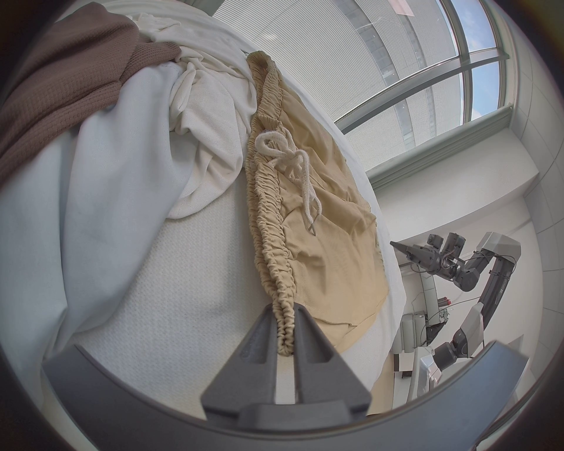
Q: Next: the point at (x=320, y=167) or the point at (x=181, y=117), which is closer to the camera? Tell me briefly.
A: The point at (x=181, y=117), it seems.
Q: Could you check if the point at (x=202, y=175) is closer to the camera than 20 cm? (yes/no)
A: yes
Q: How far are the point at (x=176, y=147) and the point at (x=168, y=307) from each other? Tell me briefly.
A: About 9.4 cm, straight-line.
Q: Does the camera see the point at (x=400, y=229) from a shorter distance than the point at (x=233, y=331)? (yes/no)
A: no
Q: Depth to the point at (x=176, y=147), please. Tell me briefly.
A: About 7.8 cm.
